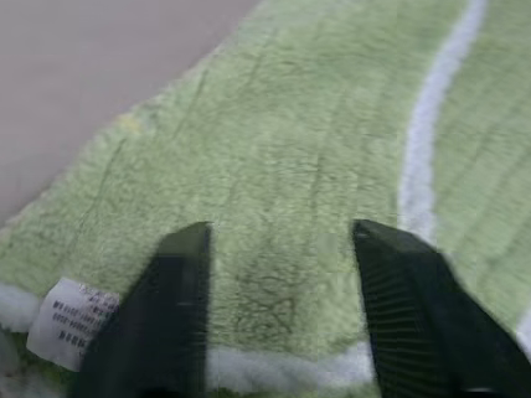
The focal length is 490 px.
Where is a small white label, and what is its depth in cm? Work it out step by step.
Pixel: (71, 320)
Edges: (45, 359), (91, 287)
Size in pixels = √((91 − 45)² + (359 − 287)²) = 85 px
True size ≈ 1.8 cm
Depth = focal length × true size / size in pixels = 490 × 1.8 / 85 = 10.4 cm
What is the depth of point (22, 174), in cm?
14.1
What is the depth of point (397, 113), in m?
0.153
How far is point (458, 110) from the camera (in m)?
0.166
